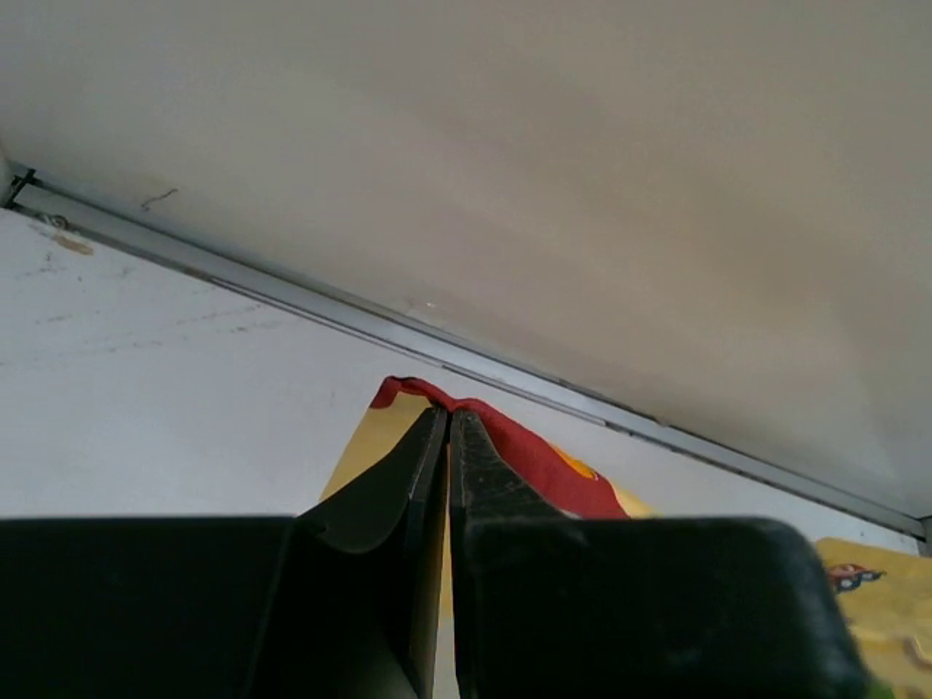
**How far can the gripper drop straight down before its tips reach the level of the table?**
I'd estimate 34 cm.

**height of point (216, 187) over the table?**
Its height is 7 cm.

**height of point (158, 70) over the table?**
Its height is 16 cm.

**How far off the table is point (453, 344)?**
It's 0 cm up.

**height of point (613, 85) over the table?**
It's 30 cm up.

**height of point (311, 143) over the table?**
Its height is 16 cm.

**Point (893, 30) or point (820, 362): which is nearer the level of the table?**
It's point (820, 362).

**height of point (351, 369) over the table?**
It's 0 cm up.

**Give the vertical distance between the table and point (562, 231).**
Its height is 19 cm.

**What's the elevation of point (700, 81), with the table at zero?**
Its height is 33 cm.

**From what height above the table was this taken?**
The camera is at 47 cm.

